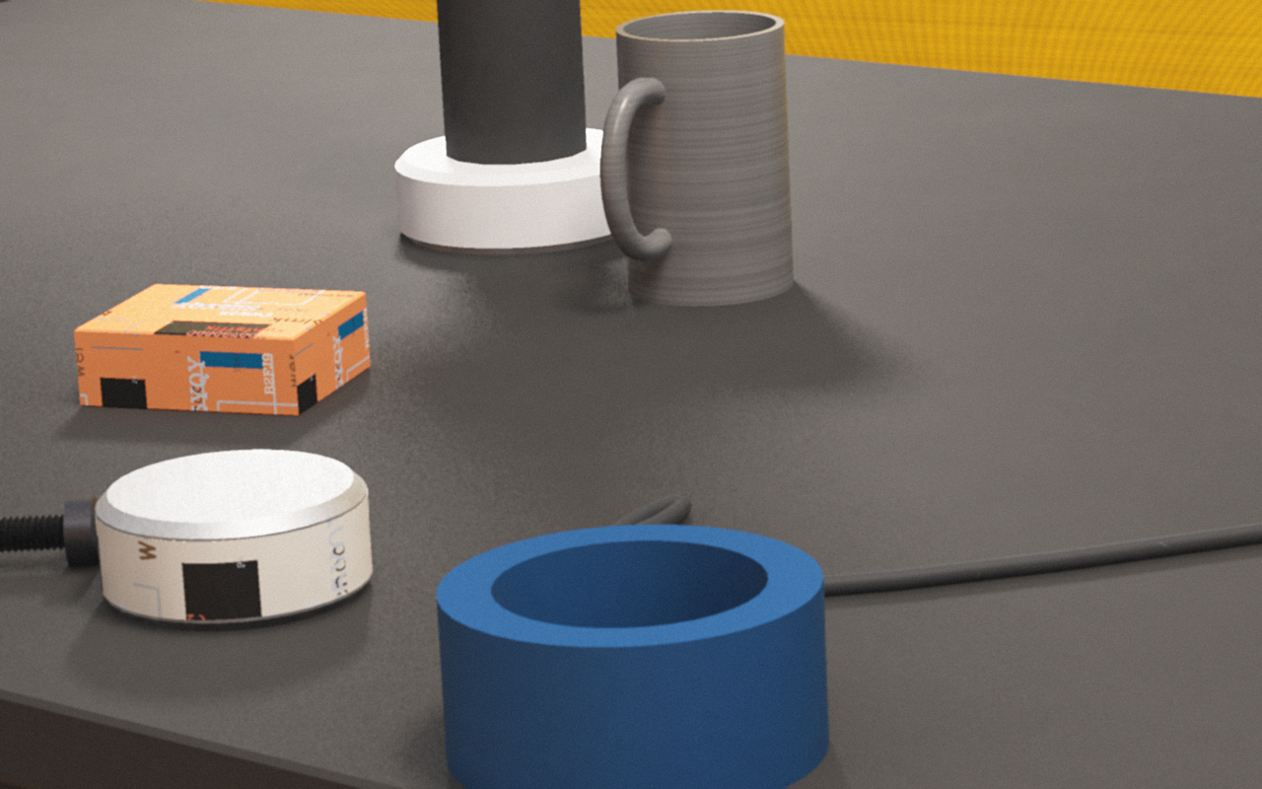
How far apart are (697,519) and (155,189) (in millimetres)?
604

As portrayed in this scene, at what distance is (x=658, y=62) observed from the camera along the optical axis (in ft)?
5.04

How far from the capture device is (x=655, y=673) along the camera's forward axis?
1.02m

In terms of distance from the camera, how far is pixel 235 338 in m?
1.43

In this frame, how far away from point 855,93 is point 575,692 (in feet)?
3.20

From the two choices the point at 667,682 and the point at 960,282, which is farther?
the point at 960,282

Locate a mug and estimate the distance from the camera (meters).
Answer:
(700, 158), 1.540 meters

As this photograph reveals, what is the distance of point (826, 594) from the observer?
119.6 cm

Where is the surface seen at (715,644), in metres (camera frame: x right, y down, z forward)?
(0.022, 0.065, 1.021)

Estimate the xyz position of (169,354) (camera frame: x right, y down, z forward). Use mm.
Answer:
(-170, -15, 1435)

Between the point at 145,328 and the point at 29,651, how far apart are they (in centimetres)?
27.6

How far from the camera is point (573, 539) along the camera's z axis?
1107mm

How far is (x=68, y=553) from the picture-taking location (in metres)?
1.25

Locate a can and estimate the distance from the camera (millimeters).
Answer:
(234,540), 1182 millimeters

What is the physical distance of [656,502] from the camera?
1.28 metres

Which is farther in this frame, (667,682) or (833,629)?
(833,629)

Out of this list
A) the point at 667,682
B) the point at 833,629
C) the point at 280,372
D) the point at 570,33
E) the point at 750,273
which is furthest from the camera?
the point at 570,33

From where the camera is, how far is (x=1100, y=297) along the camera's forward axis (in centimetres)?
154.0

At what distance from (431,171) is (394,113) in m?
0.31
